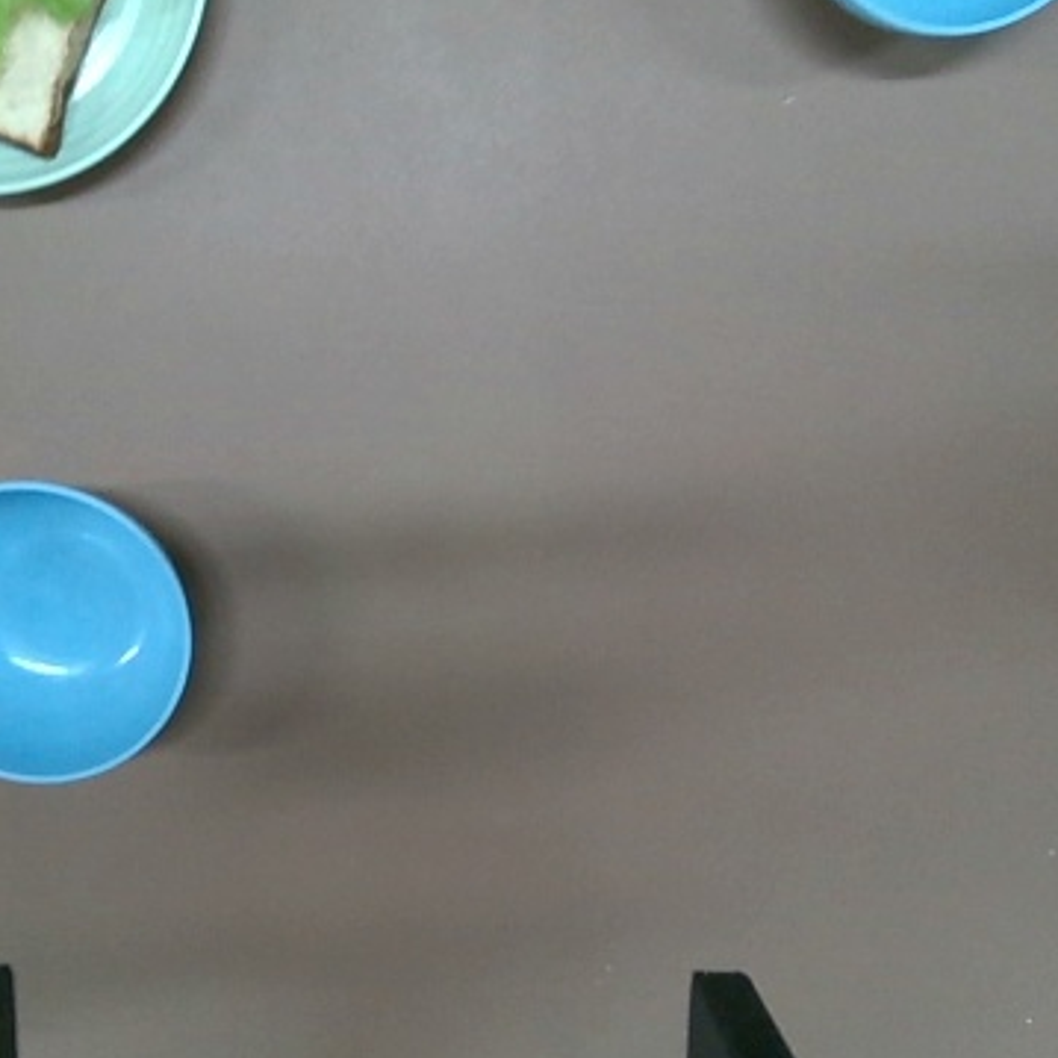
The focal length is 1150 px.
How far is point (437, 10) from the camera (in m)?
0.484
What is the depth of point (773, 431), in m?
0.529
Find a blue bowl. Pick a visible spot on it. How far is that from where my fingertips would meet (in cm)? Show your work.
Where the fingertips would meet: at (359, 995), depth ≈ 16.4 cm
Blue bowl: at (30, 623), depth ≈ 53.0 cm
Forward = object depth - fingertip depth = 53.0 - 16.4 = 36.6 cm
Right of the fingertips ≈ -17.6 cm
Down from the fingertips ≈ -3.5 cm
Straight-line distance = √(forward² + right² + down²) = √(36.6² + (-17.6)² + (-3.5)²) = 40.8 cm
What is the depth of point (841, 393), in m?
0.526
